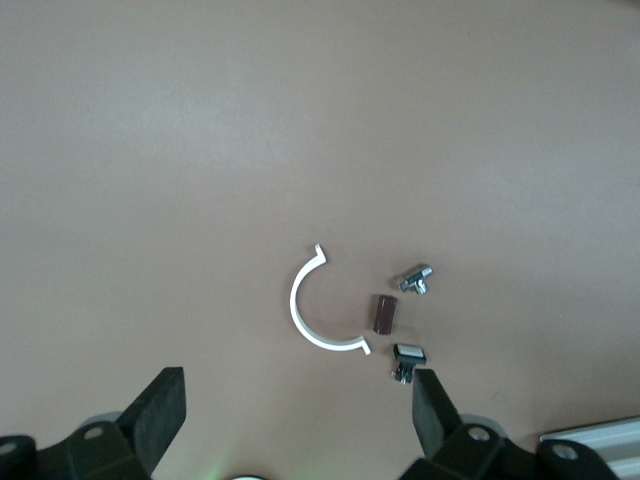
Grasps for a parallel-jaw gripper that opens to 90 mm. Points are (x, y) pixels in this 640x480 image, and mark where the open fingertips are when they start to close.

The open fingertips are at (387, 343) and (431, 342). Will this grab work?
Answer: No

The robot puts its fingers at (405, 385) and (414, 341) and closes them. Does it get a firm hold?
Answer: Yes

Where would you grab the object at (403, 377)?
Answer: [[390, 363], [428, 360]]

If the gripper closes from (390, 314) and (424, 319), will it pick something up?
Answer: No

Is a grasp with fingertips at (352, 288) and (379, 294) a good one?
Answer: No

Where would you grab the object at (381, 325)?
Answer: [[369, 310], [397, 315]]

